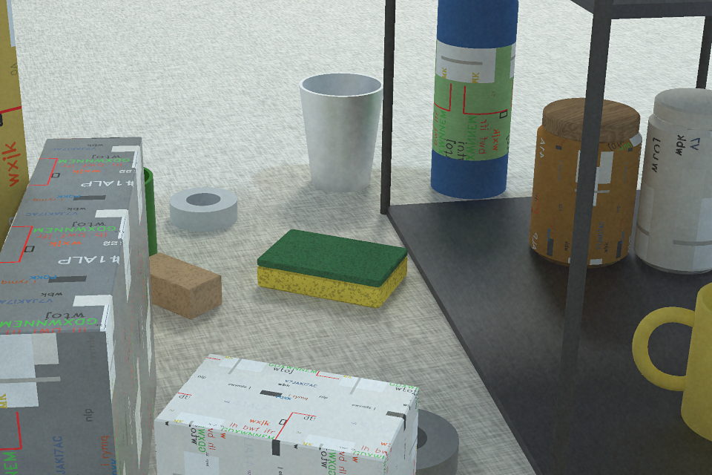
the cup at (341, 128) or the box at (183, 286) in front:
box
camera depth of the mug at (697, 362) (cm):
76.7
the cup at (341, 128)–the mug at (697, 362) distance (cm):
48.1
